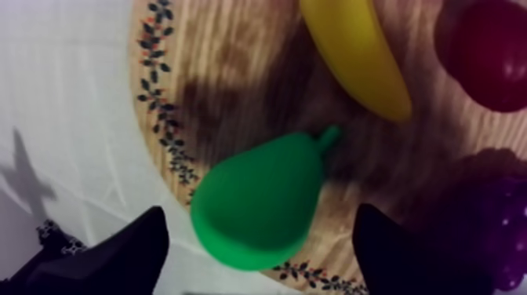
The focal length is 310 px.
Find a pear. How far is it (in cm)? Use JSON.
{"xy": [263, 200], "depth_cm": 13.9}
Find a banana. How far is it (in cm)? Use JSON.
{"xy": [357, 56], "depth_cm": 11.5}
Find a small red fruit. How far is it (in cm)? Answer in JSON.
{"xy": [490, 56], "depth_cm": 9.0}
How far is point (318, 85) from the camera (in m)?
0.159
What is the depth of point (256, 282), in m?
0.244
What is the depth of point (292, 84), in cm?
16.3
